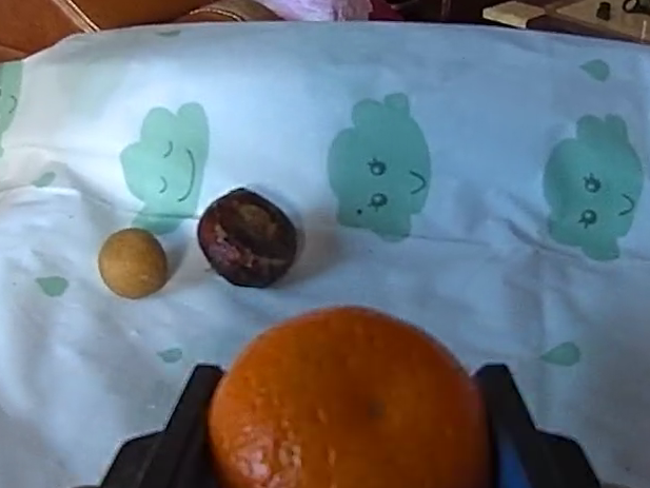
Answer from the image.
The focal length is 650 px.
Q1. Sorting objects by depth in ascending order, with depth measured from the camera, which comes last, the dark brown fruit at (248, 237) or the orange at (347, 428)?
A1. The dark brown fruit.

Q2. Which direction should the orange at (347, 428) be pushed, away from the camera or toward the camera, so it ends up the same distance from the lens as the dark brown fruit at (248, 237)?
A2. Away from the camera.

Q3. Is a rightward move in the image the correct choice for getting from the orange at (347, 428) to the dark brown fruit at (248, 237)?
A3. No.

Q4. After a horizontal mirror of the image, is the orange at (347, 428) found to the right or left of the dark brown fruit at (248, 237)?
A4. Left.

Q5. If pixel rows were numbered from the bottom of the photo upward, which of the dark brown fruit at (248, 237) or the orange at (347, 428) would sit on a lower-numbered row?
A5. The orange.

